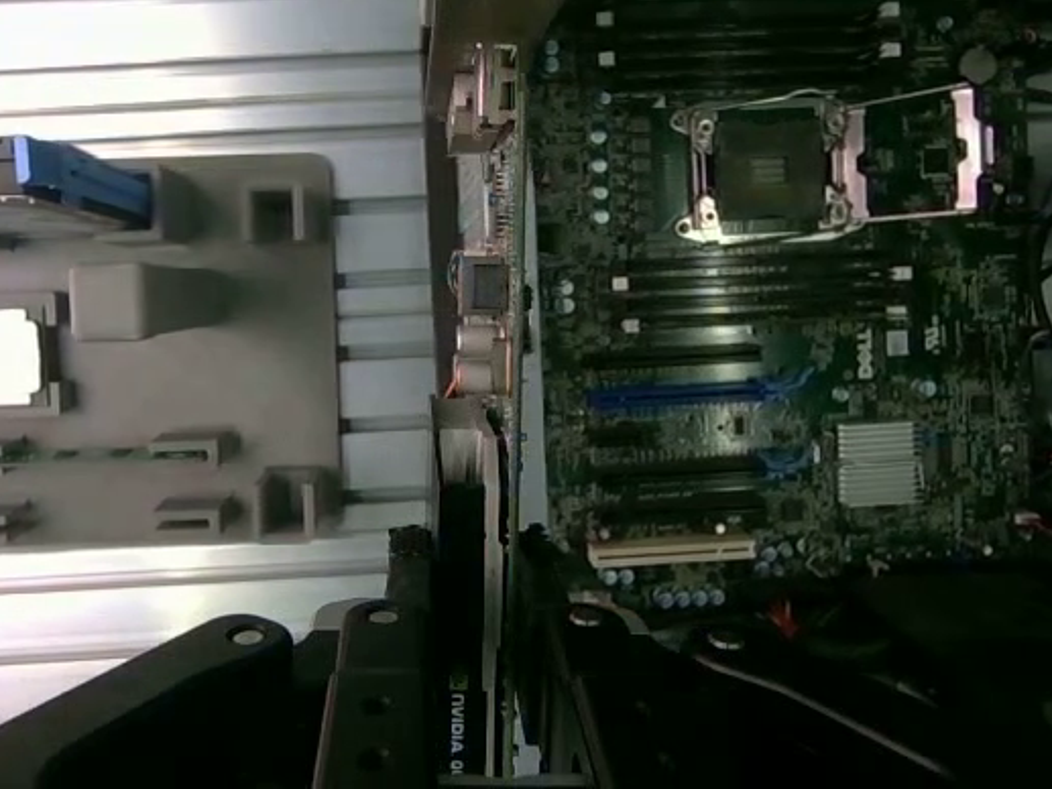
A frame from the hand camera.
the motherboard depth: 42.3 cm
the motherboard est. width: 26.5 cm
